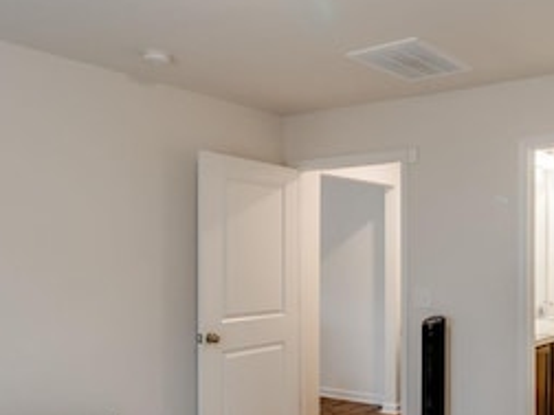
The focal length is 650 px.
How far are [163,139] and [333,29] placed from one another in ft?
5.05

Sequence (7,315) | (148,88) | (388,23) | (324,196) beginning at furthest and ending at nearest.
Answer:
(324,196), (148,88), (7,315), (388,23)

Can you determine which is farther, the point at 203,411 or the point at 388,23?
the point at 203,411

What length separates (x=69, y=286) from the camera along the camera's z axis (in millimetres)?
3742

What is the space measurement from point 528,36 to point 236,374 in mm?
2674

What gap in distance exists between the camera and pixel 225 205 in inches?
168

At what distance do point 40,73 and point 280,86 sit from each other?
1.26m

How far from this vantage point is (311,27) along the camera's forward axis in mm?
3054

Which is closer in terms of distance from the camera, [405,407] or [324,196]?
[405,407]

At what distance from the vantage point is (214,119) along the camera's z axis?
451 cm

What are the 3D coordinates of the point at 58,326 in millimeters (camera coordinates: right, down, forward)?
(-1099, 639, 3680)

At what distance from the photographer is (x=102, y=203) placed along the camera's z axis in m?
3.91

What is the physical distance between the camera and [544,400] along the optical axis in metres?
3.88

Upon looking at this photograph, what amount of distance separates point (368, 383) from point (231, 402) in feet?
7.99

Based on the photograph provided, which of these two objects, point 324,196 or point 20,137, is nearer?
point 20,137

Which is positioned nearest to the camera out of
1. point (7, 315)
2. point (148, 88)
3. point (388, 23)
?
point (388, 23)

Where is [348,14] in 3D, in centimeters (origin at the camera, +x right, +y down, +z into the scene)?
(32, -81, 286)

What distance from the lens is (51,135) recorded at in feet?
12.3

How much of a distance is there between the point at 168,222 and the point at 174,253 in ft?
0.63

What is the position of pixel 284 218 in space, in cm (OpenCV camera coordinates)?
(8, 9, 467)

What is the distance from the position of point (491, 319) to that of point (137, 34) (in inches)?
95.4

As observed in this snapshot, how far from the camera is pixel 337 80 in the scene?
389 cm

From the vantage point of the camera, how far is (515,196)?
3676 mm
